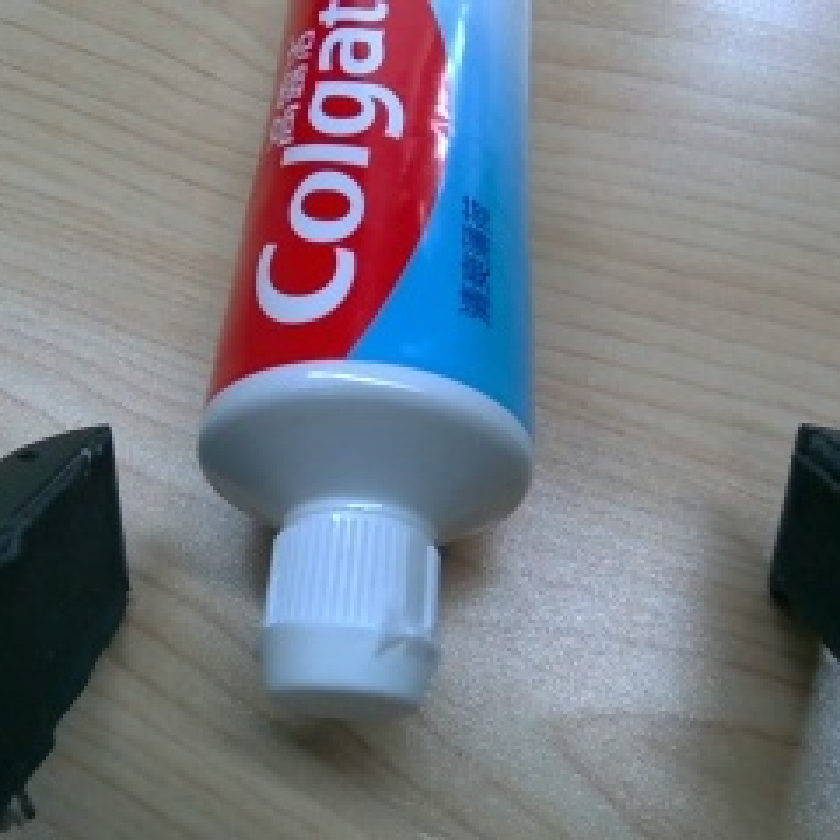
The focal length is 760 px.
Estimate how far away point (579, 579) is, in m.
0.101
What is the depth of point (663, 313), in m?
0.121
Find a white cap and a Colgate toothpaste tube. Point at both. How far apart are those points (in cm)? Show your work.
White cap: at (351, 575), depth ~ 7.3 cm
Colgate toothpaste tube: at (369, 411), depth ~ 7.3 cm
Difference in the image plane ~ 1.6 cm
Depth difference = 7.3 - 7.3 = 0.0 cm
Distance = sqrt(difference in the image plane**2 + depth difference**2) = sqrt(1.6**2 + 0.0**2) = 1.6 cm
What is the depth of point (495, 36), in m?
0.111
